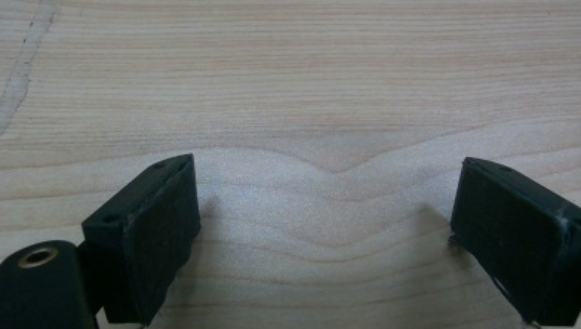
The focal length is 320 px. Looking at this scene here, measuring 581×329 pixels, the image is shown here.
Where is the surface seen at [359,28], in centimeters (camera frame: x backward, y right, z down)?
(-15.3, 3.3, -6.5)

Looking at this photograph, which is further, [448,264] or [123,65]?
[123,65]

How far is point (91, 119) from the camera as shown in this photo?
5.17 inches

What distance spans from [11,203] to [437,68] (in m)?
0.18

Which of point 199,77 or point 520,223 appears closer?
point 520,223

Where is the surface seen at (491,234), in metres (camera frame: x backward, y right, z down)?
(-0.079, 0.050, 0.018)

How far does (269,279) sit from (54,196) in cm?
8.4

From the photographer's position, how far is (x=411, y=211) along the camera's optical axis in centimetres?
11.7

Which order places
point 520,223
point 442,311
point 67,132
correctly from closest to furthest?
point 520,223
point 442,311
point 67,132

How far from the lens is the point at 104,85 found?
13.9 centimetres

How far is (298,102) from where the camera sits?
0.441ft

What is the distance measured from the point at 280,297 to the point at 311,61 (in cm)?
9.8

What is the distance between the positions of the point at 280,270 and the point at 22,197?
0.10 meters

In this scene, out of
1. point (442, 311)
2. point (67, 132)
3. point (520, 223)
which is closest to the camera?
point (520, 223)

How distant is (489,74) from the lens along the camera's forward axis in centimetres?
14.2

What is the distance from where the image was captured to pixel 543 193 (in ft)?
0.24

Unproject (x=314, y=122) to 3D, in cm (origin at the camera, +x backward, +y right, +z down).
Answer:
(-13.1, 1.0, -1.7)

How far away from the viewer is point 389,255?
4.36 inches

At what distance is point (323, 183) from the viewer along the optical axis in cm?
12.1

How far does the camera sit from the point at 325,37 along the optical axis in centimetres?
15.0

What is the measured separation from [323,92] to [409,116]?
37mm
